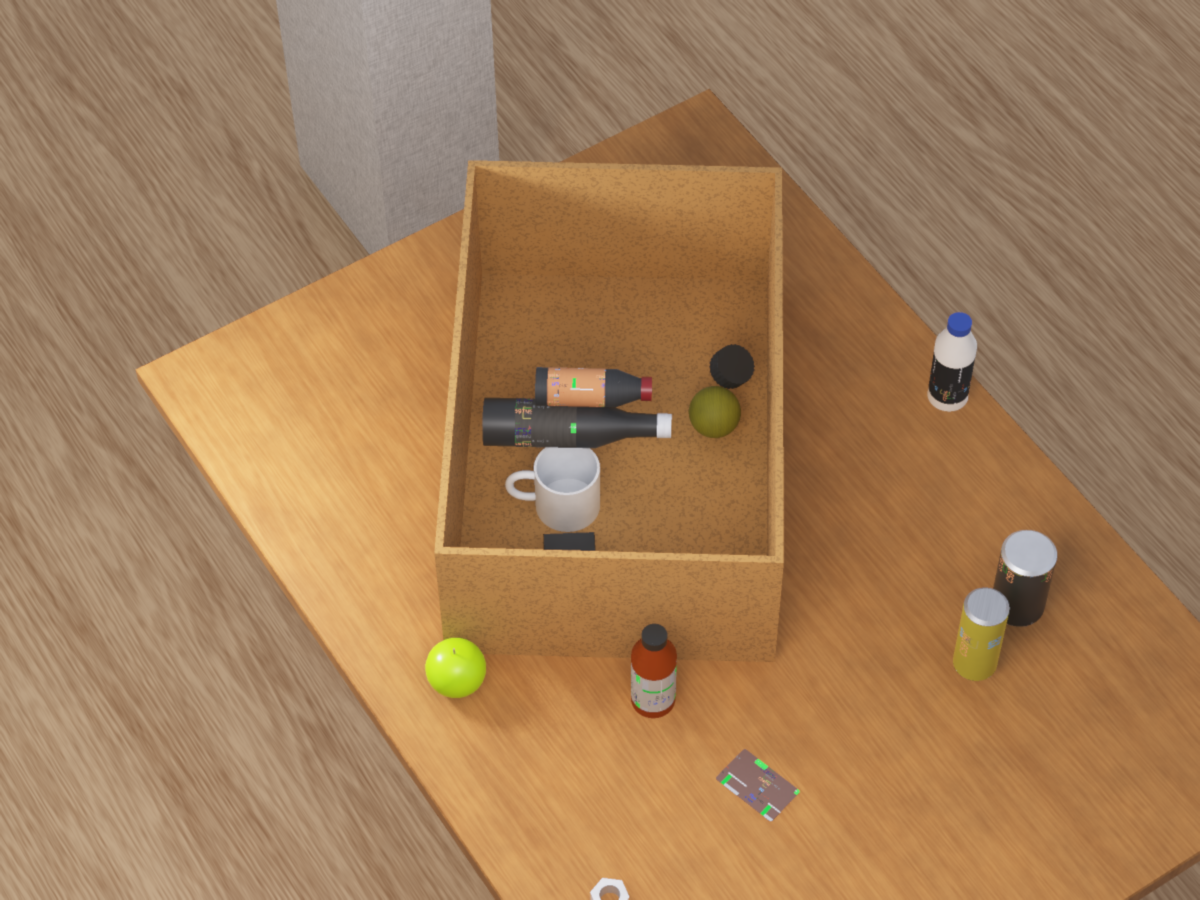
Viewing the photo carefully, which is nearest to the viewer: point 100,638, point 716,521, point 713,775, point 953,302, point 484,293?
point 713,775

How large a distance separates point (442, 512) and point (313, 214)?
1.76m

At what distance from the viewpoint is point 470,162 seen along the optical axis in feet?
11.17

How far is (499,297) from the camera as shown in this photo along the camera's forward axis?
3553mm

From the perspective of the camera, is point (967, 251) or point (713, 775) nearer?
point (713, 775)

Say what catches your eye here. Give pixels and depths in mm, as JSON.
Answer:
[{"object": "ball", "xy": [714, 412], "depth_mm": 3367}, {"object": "bottle", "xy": [564, 424], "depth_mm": 3265}]

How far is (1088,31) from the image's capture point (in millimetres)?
4996

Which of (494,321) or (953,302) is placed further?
(953,302)

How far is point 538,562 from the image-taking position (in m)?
3.06

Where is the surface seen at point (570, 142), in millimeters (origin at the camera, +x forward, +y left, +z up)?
(4843, 54, 558)

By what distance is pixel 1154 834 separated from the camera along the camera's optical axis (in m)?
3.09

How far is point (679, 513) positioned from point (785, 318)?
345 millimetres

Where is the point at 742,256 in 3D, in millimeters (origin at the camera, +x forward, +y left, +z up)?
(3528, -188, 256)

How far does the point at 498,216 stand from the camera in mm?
3479

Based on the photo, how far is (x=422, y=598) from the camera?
10.770 ft

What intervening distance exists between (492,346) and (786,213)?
18.00 inches

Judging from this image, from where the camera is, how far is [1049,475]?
11.101 ft

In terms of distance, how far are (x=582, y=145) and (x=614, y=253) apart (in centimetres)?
133.9
